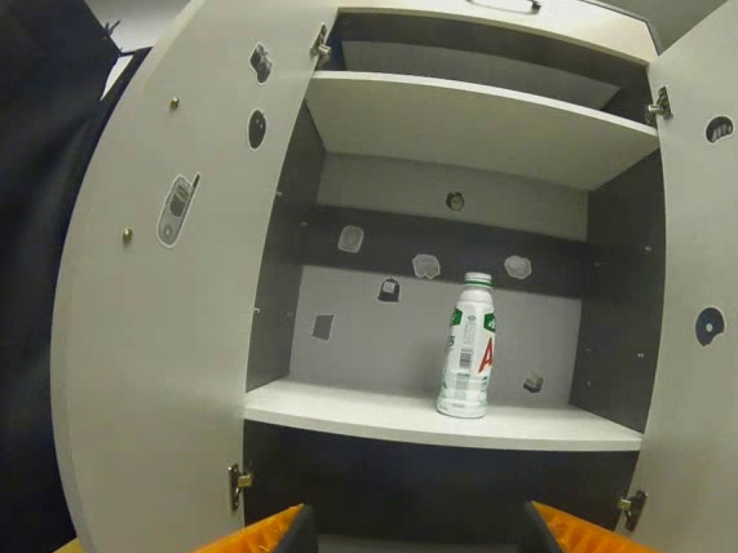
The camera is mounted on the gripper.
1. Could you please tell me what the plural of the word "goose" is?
Geese
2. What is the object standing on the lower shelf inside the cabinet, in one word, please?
Bottle
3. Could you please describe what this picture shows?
An open cabinet with pale doors and shelves is seen from a gripper's camera, with stickers on its surfaces and an item with green and red markings standing inside.
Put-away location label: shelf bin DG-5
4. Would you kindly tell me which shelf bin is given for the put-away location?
Shelf bin DG-5
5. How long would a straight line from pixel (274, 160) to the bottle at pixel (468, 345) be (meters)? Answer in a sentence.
The real-world distance between pixel (274, 160) and the bottle at pixel (468, 345) is approximately 0.317 m.
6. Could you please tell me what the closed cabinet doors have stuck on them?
The cabinet doors are actually open, and they have stickers on them.
